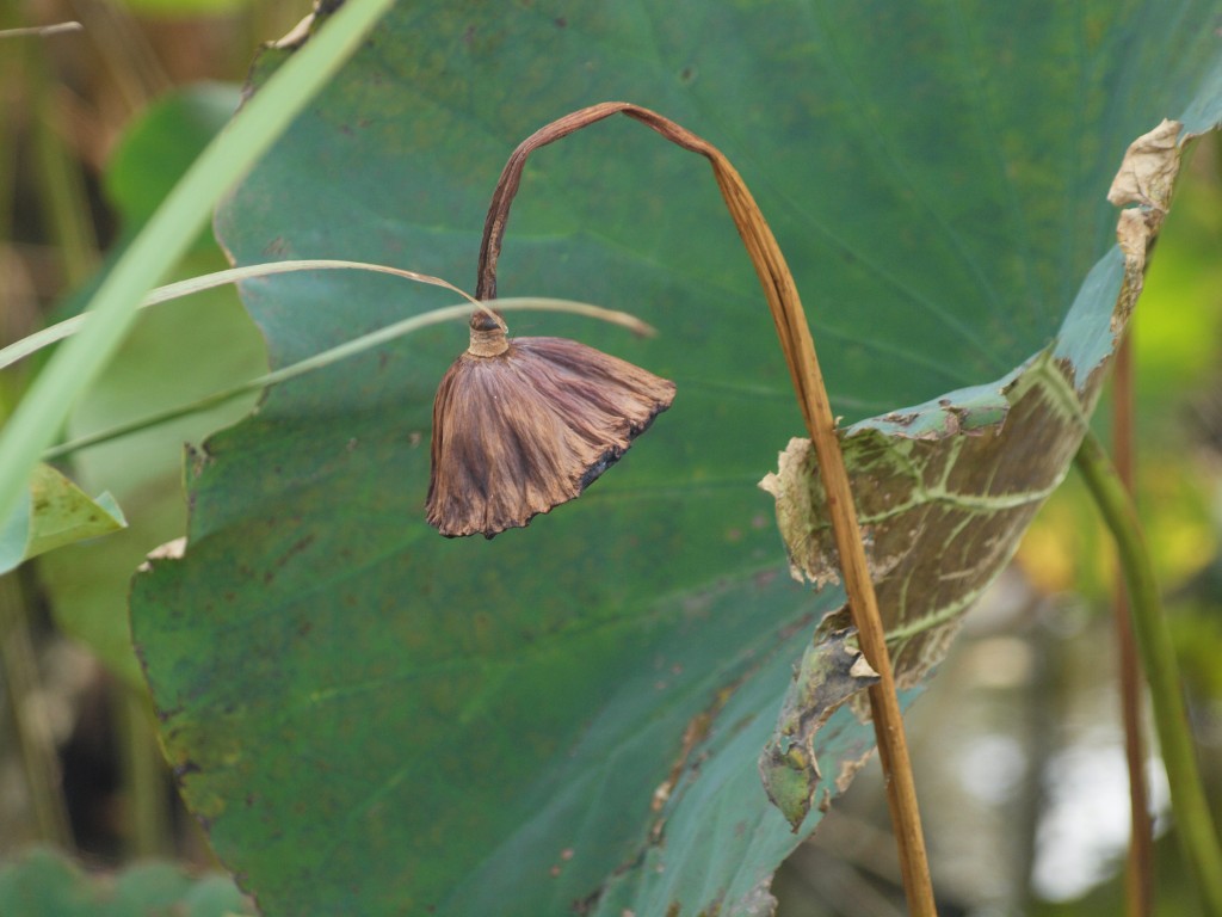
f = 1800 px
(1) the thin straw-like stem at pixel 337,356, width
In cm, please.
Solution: 0.5
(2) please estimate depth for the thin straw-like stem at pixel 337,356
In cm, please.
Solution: 61.8
